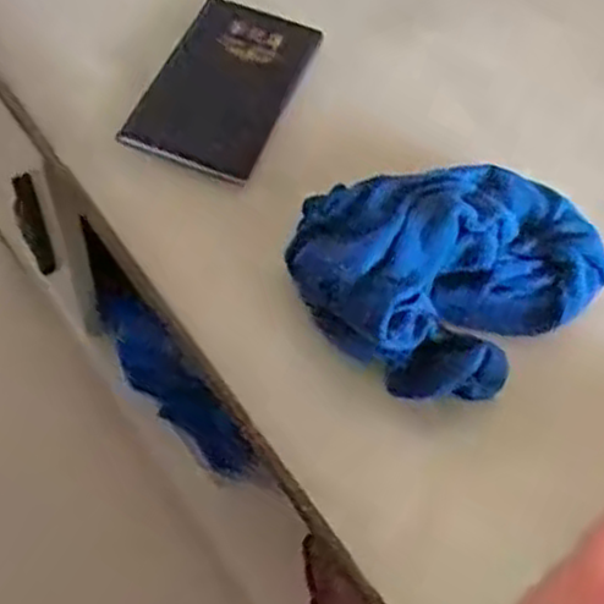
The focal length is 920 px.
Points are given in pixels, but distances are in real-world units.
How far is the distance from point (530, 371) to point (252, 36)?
266 mm

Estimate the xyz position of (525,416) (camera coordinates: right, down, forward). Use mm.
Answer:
(111, 57, 456)

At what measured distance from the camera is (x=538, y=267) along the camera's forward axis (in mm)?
482

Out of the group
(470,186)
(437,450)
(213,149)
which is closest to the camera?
(437,450)

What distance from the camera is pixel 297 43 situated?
0.57m

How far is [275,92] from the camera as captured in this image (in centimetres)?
56.1

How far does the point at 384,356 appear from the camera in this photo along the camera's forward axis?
436 mm

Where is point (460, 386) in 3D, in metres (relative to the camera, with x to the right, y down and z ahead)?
(0.078, 0.042, 0.451)

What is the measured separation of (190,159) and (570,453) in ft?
0.88

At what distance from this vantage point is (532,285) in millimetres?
479

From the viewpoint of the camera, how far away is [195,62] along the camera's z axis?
1.801 ft

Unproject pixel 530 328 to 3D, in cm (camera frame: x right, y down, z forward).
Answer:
(11.7, 1.4, 47.3)

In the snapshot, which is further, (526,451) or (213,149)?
(213,149)

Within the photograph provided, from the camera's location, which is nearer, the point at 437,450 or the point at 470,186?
the point at 437,450

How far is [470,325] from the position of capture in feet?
1.53

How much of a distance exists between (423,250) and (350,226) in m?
0.04

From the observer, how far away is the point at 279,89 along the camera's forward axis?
22.10 inches

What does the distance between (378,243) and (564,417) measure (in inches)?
5.01

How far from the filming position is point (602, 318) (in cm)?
48.0

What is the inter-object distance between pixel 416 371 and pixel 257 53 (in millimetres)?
235

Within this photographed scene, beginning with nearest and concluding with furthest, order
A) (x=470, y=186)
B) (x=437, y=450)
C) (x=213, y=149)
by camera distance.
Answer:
(x=437, y=450)
(x=470, y=186)
(x=213, y=149)

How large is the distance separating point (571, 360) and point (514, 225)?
0.251 feet

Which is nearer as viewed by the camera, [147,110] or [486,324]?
[486,324]
